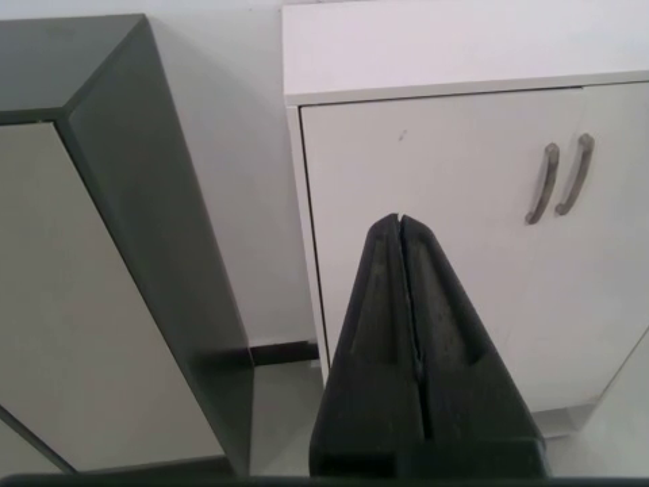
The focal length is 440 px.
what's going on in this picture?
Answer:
a black gripper points toward a white cabinet with two metal handles, with a grey piece of furniture with pale fronts off to the left.
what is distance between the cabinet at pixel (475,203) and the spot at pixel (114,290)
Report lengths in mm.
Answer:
360 millimetres
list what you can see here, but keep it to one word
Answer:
cabinets
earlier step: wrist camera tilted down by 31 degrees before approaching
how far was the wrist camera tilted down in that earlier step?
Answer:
it was tilted down by 31 degrees.
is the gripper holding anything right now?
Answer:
no, its jaws are closed together with nothing visible between them.
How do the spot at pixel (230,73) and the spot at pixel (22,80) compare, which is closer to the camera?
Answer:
the spot at pixel (22,80)
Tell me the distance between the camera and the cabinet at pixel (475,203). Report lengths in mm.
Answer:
407 millimetres
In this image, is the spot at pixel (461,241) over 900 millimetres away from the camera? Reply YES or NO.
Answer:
NO
